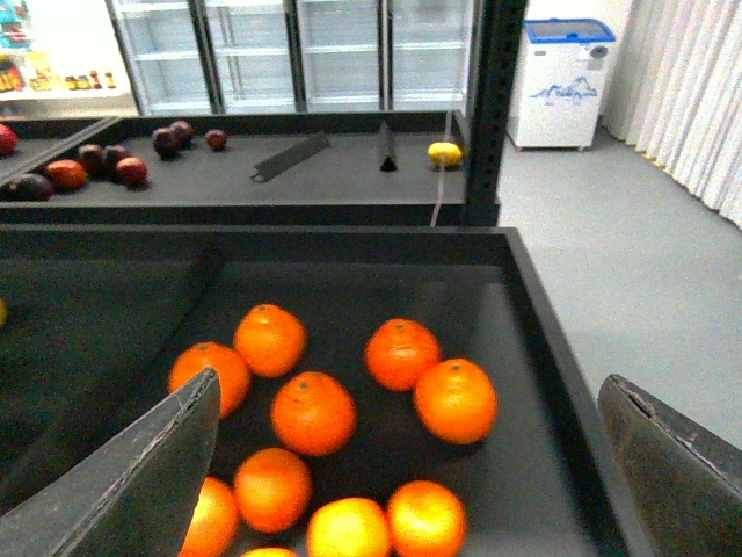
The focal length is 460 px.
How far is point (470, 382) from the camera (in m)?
0.499
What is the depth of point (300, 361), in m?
0.649
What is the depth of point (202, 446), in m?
0.090
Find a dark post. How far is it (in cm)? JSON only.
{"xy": [493, 105], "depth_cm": 70.8}
